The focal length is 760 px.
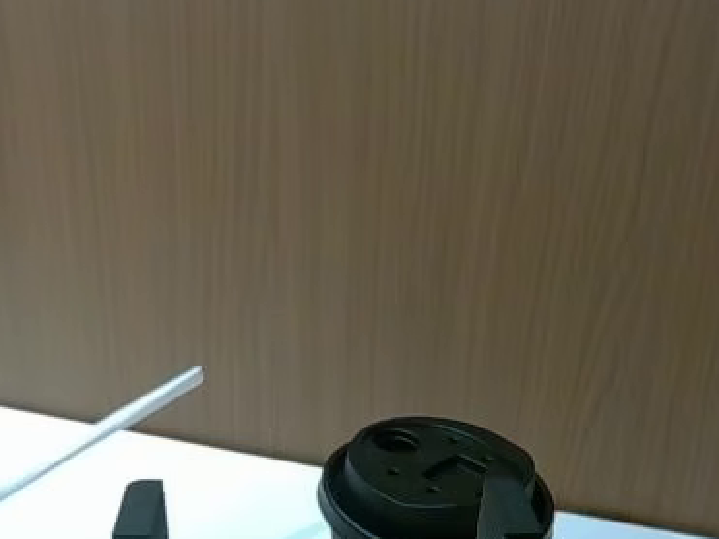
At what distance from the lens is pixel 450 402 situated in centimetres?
45.6

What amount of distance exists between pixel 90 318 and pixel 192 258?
0.092 metres

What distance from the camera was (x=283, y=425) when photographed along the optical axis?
486 mm

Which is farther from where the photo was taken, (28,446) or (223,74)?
(28,446)

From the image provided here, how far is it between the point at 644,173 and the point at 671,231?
3.3cm

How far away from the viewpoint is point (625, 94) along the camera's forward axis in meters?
0.389

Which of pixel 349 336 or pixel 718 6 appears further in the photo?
pixel 349 336

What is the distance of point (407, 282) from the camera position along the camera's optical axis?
44.0 cm

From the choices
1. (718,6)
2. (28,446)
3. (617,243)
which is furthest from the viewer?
(28,446)

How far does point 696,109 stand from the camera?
385mm

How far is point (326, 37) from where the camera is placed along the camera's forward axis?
41.0 cm

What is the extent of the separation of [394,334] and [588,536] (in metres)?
0.157

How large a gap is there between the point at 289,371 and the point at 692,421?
229 millimetres

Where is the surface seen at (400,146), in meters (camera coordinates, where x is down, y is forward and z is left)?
(-0.065, 0.419, -0.021)

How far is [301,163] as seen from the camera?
1.421 ft

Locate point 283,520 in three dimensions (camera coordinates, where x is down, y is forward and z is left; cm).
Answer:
(14.4, 42.5, 4.3)

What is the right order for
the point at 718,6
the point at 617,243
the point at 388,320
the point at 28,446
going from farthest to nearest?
the point at 28,446 → the point at 388,320 → the point at 617,243 → the point at 718,6

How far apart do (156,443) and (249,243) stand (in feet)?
0.520

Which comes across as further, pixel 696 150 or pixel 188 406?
pixel 188 406

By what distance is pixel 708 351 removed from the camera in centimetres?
41.6

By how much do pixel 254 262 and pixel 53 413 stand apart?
204 mm

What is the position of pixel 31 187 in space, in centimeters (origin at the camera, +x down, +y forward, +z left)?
(-5.3, 47.5, 21.0)

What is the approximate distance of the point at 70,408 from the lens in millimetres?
521
